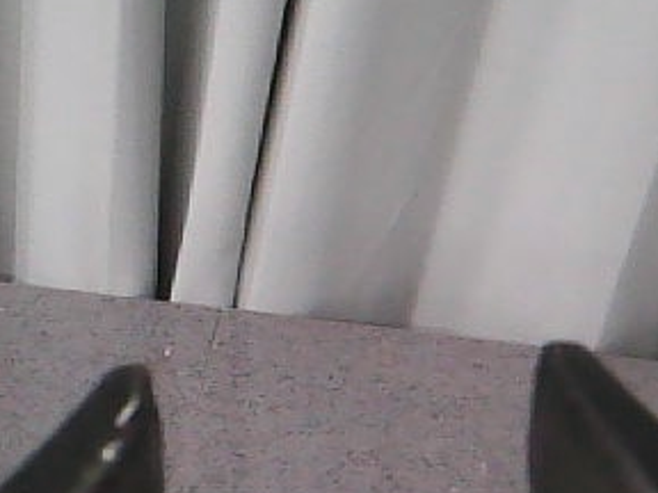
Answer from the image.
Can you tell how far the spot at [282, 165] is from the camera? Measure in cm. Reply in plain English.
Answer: About 66.7 centimeters from the camera.
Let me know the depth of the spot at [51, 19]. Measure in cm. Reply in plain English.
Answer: Approximately 63.3 centimeters.
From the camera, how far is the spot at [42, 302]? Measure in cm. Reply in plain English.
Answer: Somewhere near 71.2 centimeters.
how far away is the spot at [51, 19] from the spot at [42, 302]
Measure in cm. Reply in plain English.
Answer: That's roughly 18.3 centimeters.
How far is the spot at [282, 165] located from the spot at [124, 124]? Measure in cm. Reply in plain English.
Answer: My estimate is 9.5 centimeters.
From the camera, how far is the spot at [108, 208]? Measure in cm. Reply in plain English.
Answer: I'd estimate 68.5 centimeters.
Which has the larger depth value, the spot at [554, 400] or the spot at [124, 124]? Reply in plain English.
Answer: The spot at [124, 124] is the farther one.
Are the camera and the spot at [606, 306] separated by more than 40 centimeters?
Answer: yep
